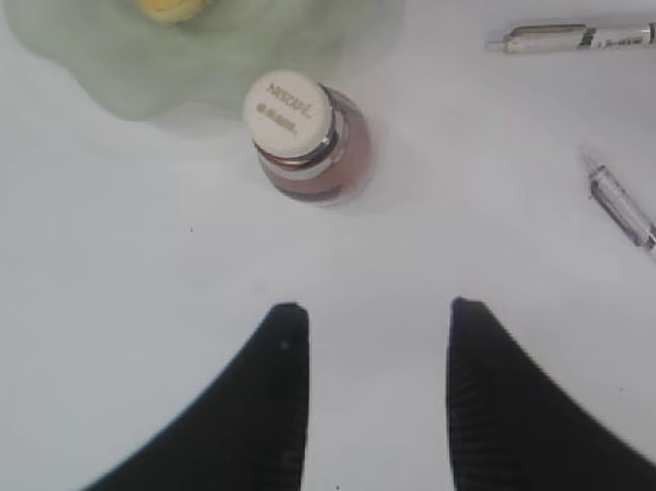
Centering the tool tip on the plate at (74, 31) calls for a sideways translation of 17 cm to the left.
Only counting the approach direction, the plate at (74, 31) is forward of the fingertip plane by 30 cm.
